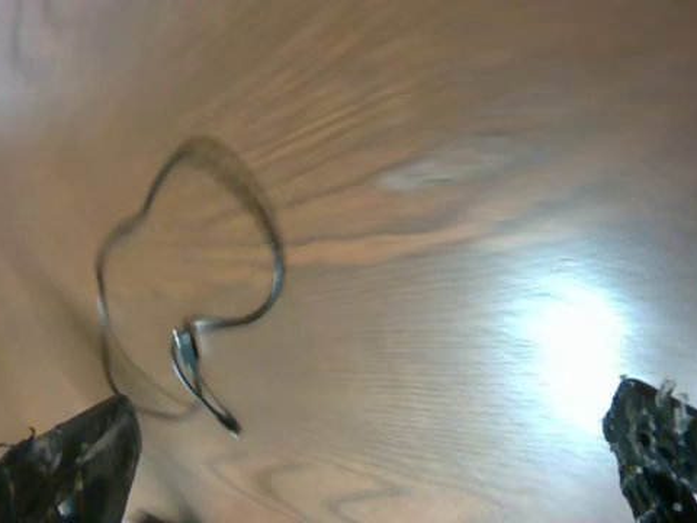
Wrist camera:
Question: I wonder if point <302, 217> is further away from the camera than point <169, 343>. Yes or no?
Answer: no

Question: Camera-to-point <127, 446> range? Reply in plain English.
Answer: Looks like 0.094 meters.

Question: By what amount is point <38, 372> deeper than point <584, 236>? Reply in plain English.
Answer: My estimate is 0.630 meters.

Question: How far away from the viewer does point <549, 487> sit? Reply in plain English.
Answer: Somewhere near 0.272 meters.

